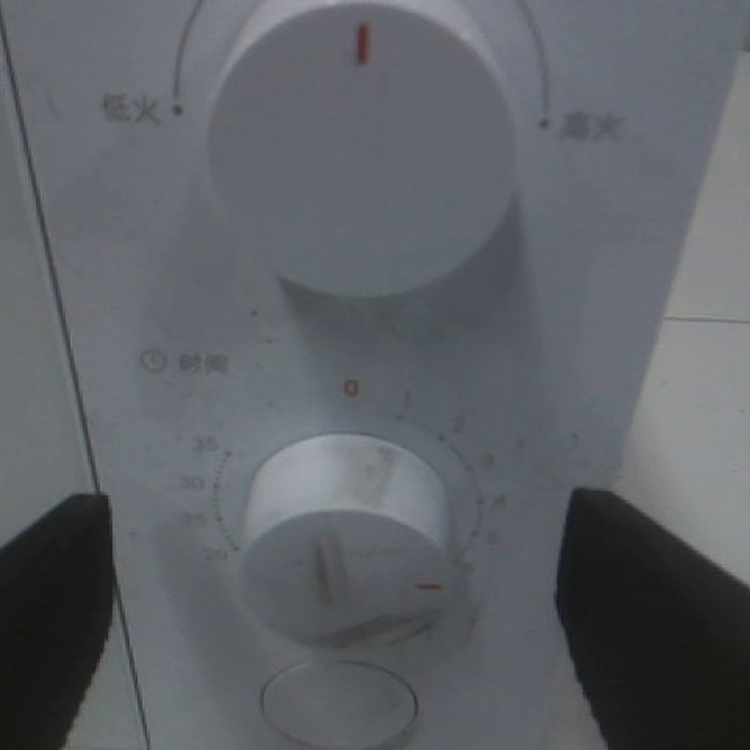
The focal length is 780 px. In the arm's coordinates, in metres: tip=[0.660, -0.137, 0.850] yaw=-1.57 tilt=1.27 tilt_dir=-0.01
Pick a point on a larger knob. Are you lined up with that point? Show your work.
Larger knob: at (364, 149)
Going straight down, the gripper lands at: (335, 572)
Gap right in the image ≈ -0.001 m
Gap up in the image ≈ 0.009 m
Image right, in the arm's axes = (cos(yaw), sin(yaw)) = (cos(-1.57), sin(-1.57)) = (0.001, -1.000)
Image up, in the arm's axes = (-sin(yaw), cos(yaw)) = (1.000, 0.001)
Move = gap right · image right + gap up · image up = -0.001 · (0.001, -1.000) + 0.009 · (1.000, 0.001) = (0.009, 0.001) m
New position = tip + move = (0.660, -0.137) + (0.009, 0.001) = (0.669, -0.136) m
Length of the move = √(0.009² + 0.001²) = 0.009 m
Lined up (within 0.02 m)? 0.009 < 0.02, so yes
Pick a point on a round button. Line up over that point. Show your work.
Round button: at (338, 702)
Going straight down, the gripper lands at: (335, 572)
Gap right in the image ≈ 0.006 m
Gap up in the image ≈ 0.015 m, after correcting for the viewing angle (in raw pixels, the point is below the landing spot)
Image right, in the arm's axes = (cos(yaw), sin(yaw)) = (cos(-1.57), sin(-1.57)) = (0.001, -1.000)
Image up, in the arm's axes = (-sin(yaw), cos(yaw)) = (1.000, 0.001)
Move = gap right · image right + gap up · image up = 0.006 · (0.001, -1.000) + 0.015 · (1.000, 0.001) = (0.015, -0.006) m
New position = tip + move = (0.660, -0.137) + (0.015, -0.006) = (0.675, -0.143) m
Length of the move = √(0.015² + (-0.006)²) = 0.016 m
Lined up to begin with (within 0.02 m)? 0.016 < 0.02, so yes
